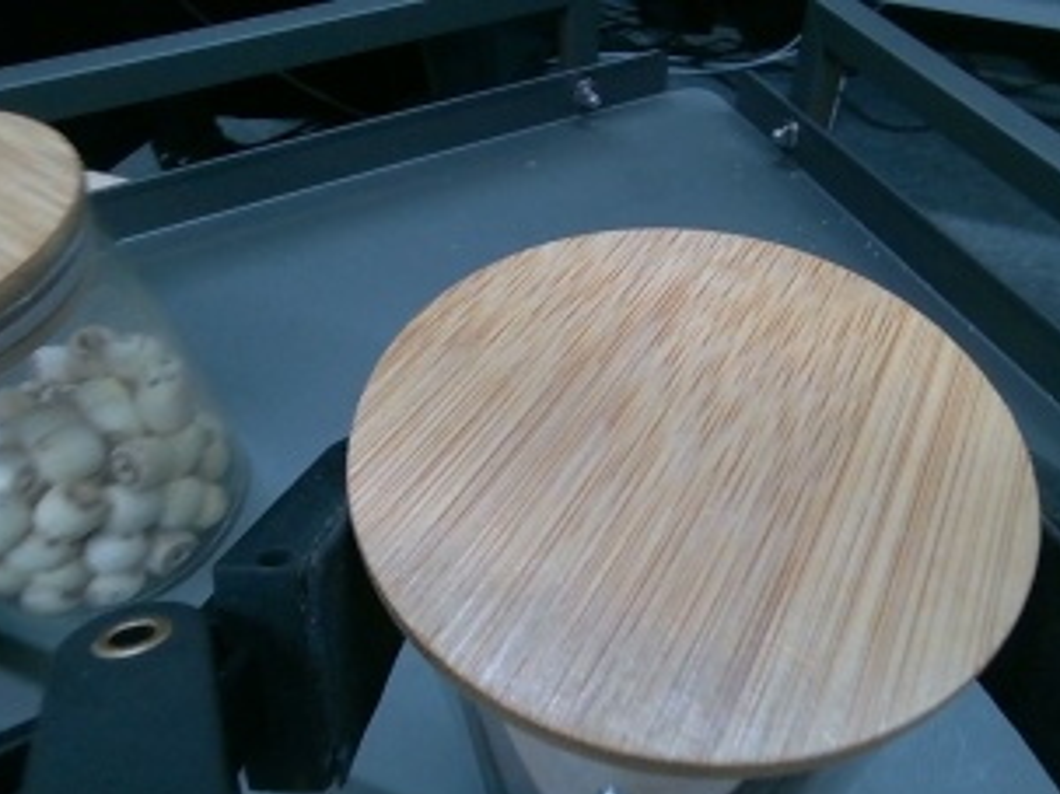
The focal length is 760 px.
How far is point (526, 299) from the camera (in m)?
0.074
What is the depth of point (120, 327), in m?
0.142
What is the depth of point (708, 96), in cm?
30.8
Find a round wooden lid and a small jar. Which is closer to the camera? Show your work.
Round wooden lid: at (694, 491), depth ~ 6.0 cm
Small jar: at (50, 459), depth ~ 13.9 cm
Compare the depths: 6.0 < 13.9
Closer to the camera: round wooden lid
